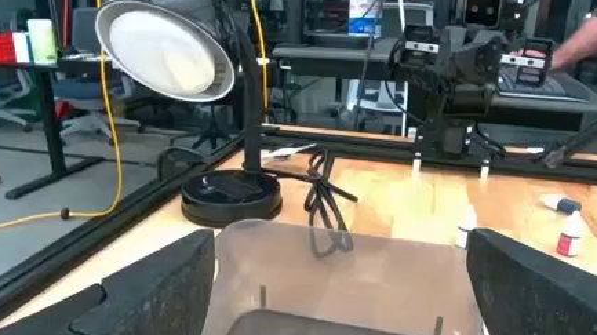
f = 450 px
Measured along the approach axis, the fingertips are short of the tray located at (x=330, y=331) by 19.7 centimeters.
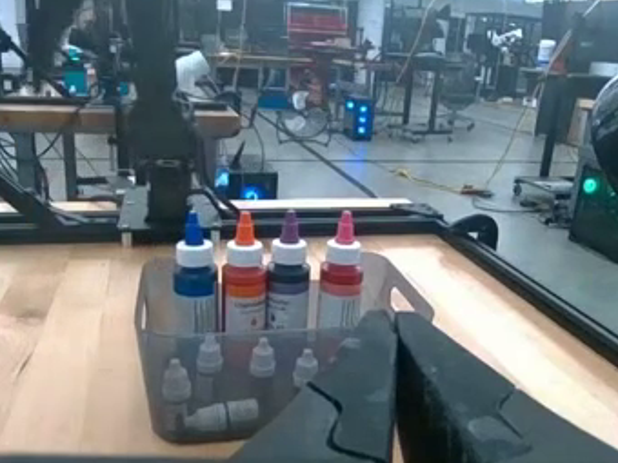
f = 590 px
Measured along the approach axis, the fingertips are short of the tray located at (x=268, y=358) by 23.4 centimeters.
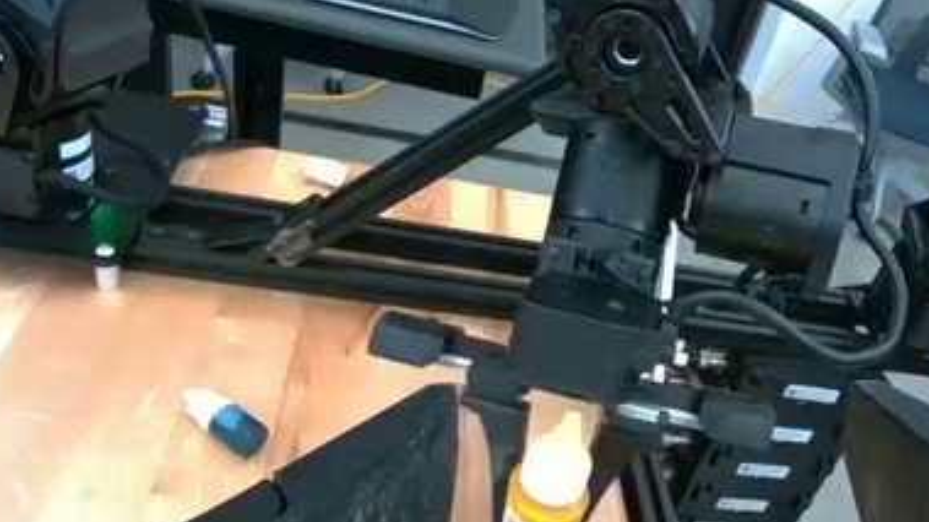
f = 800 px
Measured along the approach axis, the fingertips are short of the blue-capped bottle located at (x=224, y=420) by 25.7 centimeters.
